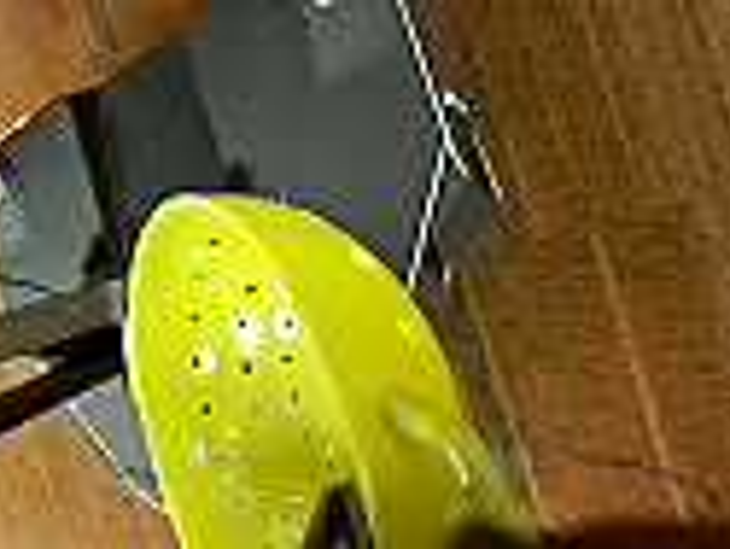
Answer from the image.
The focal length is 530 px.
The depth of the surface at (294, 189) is 20.6 in.
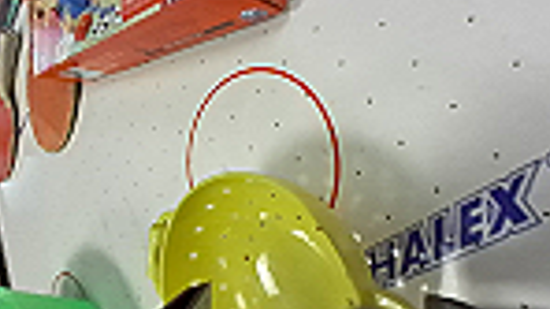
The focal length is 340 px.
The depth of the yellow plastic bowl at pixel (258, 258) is 7.7 in.
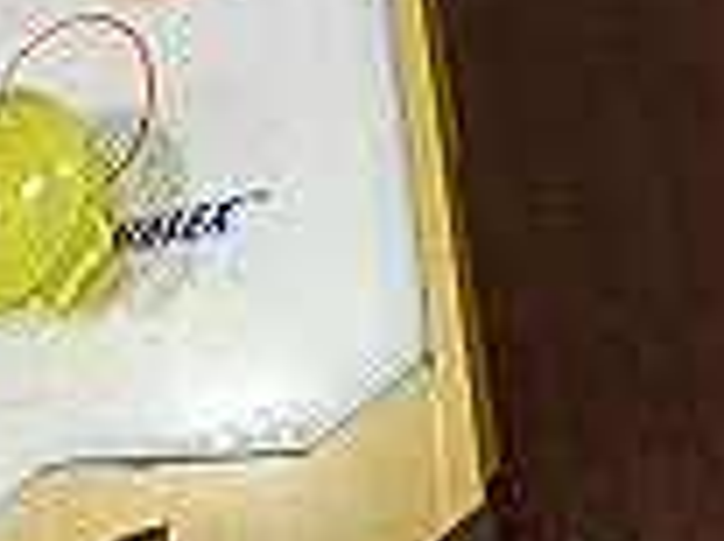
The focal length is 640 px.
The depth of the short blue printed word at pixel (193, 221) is 12.7 in.
